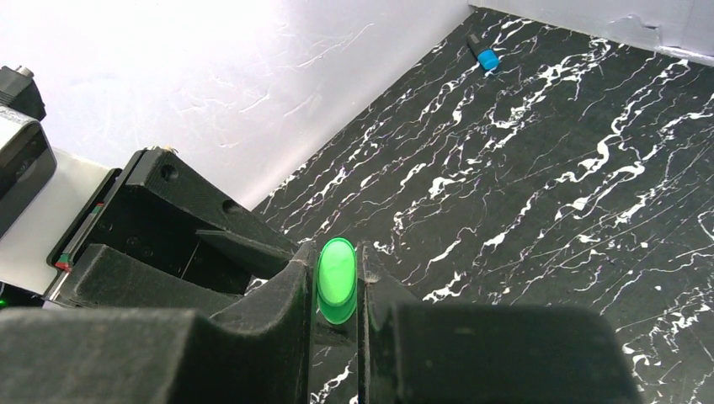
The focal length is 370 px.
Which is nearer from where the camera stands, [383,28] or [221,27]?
[221,27]

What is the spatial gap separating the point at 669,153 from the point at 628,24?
0.718ft

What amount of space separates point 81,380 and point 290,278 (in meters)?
0.072

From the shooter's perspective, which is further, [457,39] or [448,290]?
[457,39]

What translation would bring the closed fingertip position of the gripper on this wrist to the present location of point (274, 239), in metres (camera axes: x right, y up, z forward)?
(-0.035, 0.001, 0.036)

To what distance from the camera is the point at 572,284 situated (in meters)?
0.408

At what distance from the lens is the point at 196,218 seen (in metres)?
0.172

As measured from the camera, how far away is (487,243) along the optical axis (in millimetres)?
475

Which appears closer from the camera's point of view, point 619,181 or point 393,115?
point 619,181

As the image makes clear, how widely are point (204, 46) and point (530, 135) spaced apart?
19.86 inches

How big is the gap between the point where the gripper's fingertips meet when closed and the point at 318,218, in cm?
48.5

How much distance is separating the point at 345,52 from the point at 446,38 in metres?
0.213

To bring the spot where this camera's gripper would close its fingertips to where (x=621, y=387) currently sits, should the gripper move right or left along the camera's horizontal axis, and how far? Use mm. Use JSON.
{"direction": "right", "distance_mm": 30}

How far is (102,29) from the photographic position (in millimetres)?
476

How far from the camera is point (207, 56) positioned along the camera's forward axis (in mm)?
560

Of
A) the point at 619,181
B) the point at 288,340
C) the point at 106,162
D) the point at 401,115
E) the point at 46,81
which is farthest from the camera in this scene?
the point at 401,115

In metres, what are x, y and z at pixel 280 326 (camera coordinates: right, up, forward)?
(-0.017, -0.026, 0.080)

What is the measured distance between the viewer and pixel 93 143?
543 mm

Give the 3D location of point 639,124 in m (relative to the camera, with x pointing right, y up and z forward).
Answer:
(0.365, 0.106, 0.468)

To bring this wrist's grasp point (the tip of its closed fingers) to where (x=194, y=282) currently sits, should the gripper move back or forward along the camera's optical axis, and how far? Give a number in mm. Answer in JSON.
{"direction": "forward", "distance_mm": 40}

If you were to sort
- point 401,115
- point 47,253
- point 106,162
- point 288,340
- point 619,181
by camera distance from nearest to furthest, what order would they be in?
point 288,340 → point 47,253 → point 619,181 → point 106,162 → point 401,115

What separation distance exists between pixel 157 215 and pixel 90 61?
459mm

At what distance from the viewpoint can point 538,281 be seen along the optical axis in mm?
425

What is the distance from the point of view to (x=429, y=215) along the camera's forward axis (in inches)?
21.09

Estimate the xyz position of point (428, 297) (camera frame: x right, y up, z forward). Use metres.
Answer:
(0.092, -0.119, 0.472)

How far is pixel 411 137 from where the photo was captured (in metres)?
0.631

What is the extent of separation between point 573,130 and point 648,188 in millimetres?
125
